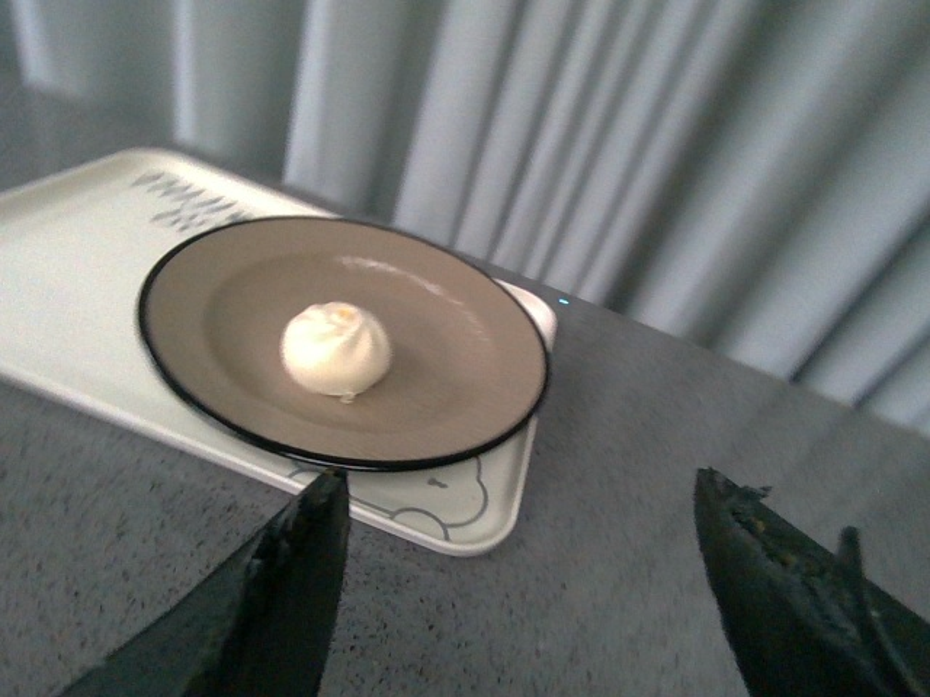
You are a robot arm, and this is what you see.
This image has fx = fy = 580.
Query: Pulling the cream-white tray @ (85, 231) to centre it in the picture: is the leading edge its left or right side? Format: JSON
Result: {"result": "right"}
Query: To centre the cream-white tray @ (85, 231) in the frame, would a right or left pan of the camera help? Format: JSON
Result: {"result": "left"}
